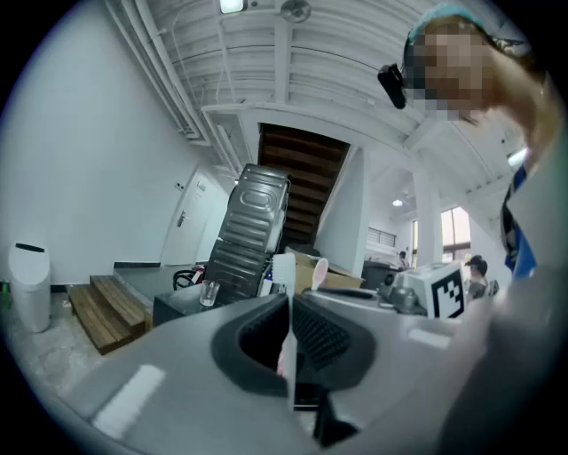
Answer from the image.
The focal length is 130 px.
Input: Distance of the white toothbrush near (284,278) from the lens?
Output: The depth is 4.1 in.
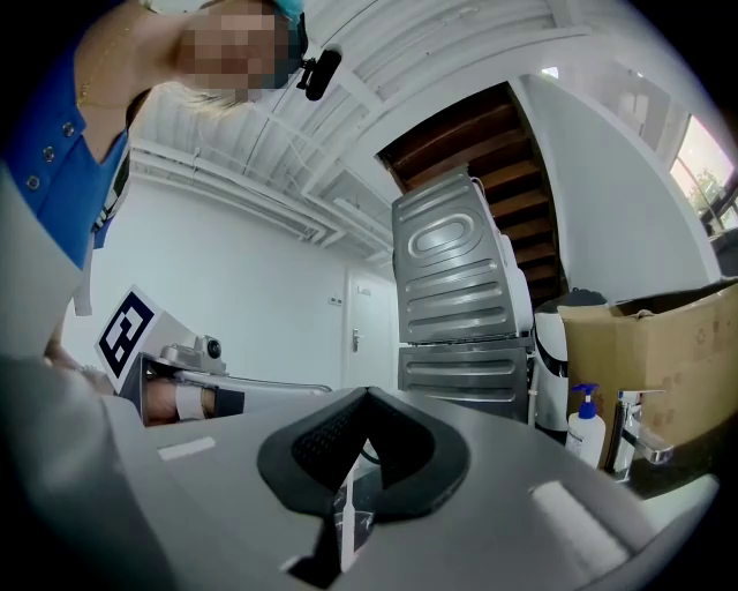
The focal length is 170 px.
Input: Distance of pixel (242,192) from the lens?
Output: The depth is 52.9 in.
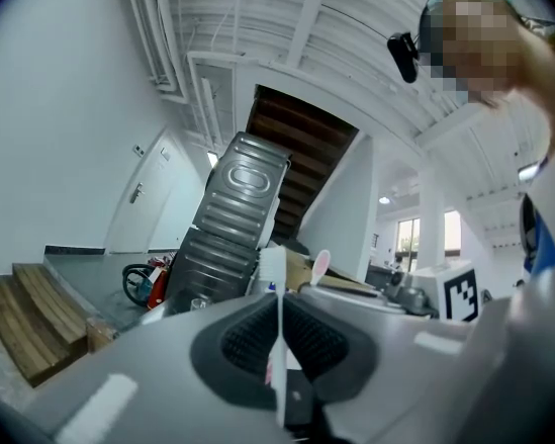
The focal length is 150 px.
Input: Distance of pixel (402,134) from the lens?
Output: The depth is 48.2 in.
